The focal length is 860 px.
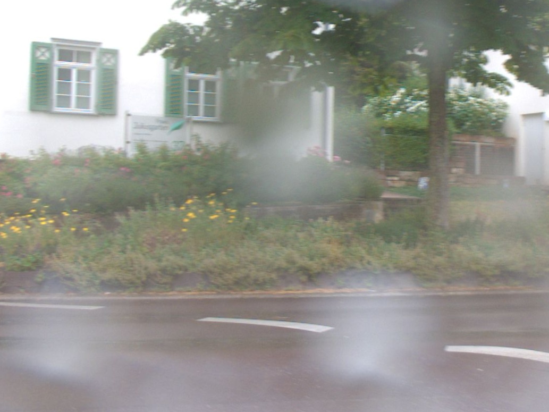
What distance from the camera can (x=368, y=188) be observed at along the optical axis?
1749 centimetres

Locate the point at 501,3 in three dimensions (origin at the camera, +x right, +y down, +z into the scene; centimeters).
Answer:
(332, -283, 1223)

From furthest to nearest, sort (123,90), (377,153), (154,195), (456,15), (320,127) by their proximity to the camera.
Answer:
1. (377,153)
2. (320,127)
3. (123,90)
4. (154,195)
5. (456,15)

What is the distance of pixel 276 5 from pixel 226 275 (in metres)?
3.94

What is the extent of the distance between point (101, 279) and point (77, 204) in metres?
4.17

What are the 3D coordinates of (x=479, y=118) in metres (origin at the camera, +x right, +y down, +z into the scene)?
(6.23, -2.53, 25.67)

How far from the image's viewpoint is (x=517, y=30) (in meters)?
12.1

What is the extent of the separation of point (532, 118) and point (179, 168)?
13.9 meters

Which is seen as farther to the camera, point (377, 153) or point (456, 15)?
point (377, 153)

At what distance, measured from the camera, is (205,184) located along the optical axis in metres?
15.8

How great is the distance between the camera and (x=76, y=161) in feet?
53.2

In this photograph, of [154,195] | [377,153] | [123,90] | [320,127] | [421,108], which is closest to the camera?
[154,195]

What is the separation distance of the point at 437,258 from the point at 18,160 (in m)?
7.92

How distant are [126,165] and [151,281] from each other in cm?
508

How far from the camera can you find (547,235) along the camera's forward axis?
11535 millimetres

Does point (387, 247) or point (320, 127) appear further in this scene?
point (320, 127)

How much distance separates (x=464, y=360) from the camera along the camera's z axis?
22.0ft

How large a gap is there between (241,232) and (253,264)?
111cm

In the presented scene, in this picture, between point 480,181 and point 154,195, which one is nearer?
point 154,195

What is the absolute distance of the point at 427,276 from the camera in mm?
10952

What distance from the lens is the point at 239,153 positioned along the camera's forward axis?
1876cm

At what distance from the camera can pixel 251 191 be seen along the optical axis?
16.2 metres

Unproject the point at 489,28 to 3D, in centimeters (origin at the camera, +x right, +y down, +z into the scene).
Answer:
(323, -254, 1256)
